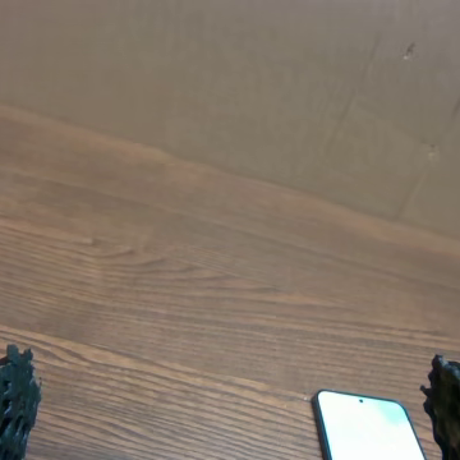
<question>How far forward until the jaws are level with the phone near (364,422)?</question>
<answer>Estimated 13.6 cm.</answer>
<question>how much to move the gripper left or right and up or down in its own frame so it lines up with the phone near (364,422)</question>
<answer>It's 9.3 cm right and 18.3 cm down in the gripper's frame.</answer>
